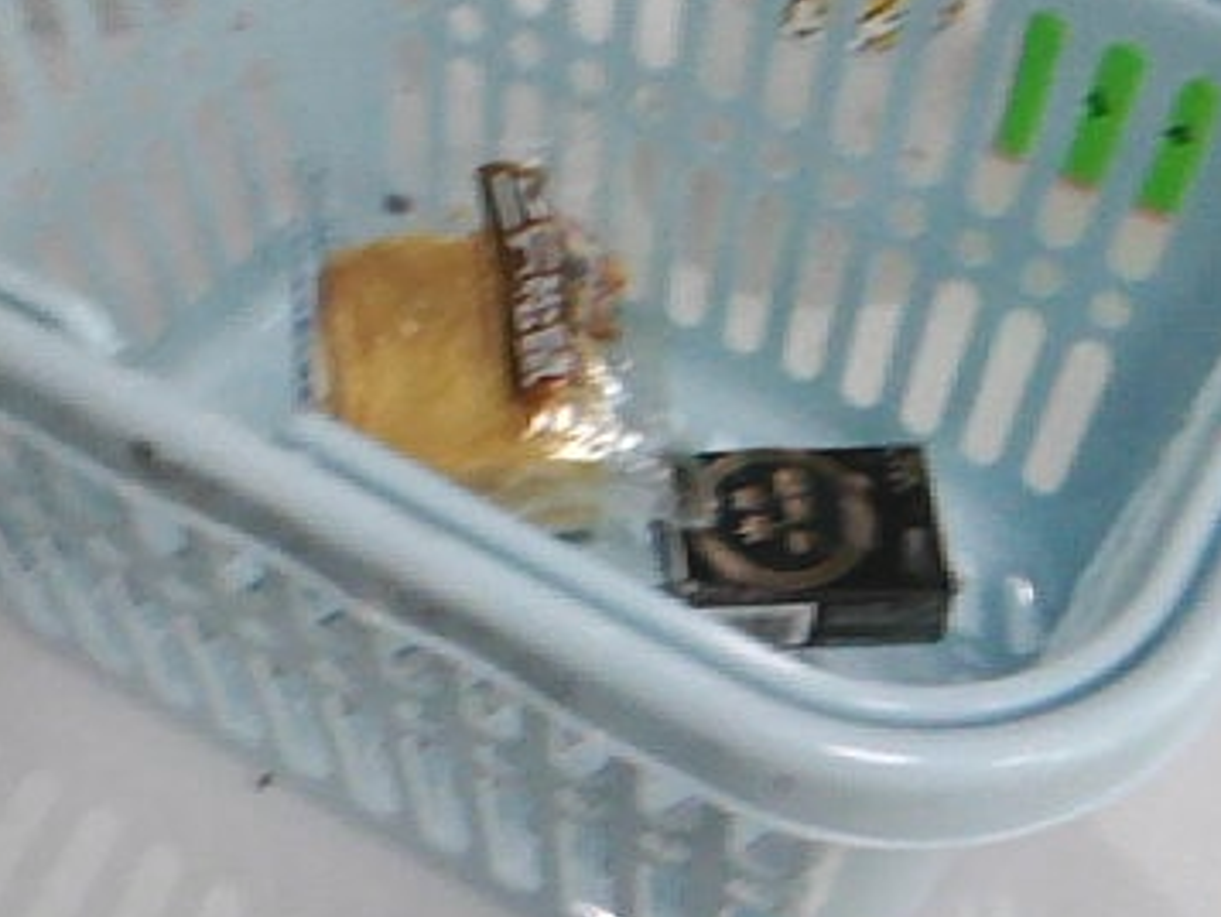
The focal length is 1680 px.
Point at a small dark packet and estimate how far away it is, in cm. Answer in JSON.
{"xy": [808, 549], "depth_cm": 43.5}
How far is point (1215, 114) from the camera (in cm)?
36.1
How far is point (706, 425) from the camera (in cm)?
49.0
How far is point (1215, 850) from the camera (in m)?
0.437
